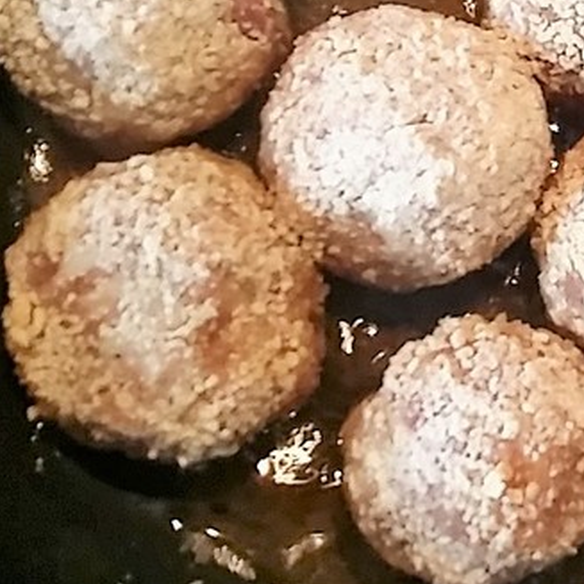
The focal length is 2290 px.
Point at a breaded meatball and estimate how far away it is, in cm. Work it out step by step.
Position in the image: (165, 306)
Endpoints: (8, 284), (322, 334)
Size in the image = √((322 - 8)² + (334 - 284)²) = 318 px
Physical size ≈ 5.6 cm
Distance = focal length × physical size / size in the image = 2290 × 5.6 / 318 = 40.3 cm
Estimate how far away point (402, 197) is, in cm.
40.6
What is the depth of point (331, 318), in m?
0.43
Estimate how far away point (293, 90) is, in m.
0.42
